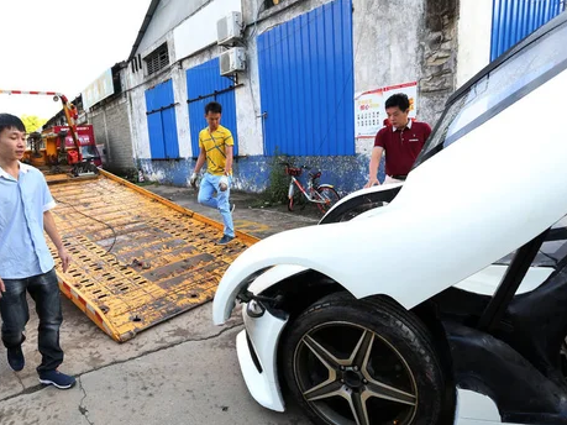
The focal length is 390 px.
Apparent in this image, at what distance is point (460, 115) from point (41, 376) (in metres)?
2.90

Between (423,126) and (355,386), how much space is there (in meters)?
3.20

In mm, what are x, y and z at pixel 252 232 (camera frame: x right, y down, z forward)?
(-492, 324, 6078)

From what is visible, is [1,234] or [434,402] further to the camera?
[1,234]

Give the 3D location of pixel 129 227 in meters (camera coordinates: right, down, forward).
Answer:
(-2.20, 0.22, 5.46)

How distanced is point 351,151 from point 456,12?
253cm

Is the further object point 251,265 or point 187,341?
point 187,341

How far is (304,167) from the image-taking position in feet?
26.4

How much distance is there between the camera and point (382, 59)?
6.37 meters

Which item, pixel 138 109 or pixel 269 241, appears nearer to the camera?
pixel 269 241

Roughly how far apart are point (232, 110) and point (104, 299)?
723cm

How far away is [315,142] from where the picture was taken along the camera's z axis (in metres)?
7.77

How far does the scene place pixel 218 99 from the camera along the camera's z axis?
10.2 metres

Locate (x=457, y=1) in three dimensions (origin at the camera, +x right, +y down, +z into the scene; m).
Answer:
(2.28, -2.77, 5.41)

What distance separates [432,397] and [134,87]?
611 inches

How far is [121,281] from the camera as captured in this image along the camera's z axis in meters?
3.78

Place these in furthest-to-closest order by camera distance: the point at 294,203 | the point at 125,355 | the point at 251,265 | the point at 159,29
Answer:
the point at 159,29
the point at 294,203
the point at 125,355
the point at 251,265

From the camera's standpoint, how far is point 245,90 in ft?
30.7

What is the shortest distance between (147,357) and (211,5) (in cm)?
943

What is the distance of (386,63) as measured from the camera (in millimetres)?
6328

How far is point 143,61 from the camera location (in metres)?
14.0

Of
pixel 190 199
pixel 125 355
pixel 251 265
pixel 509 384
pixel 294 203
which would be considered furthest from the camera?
pixel 190 199

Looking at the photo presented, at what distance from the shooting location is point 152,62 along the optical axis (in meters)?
13.6
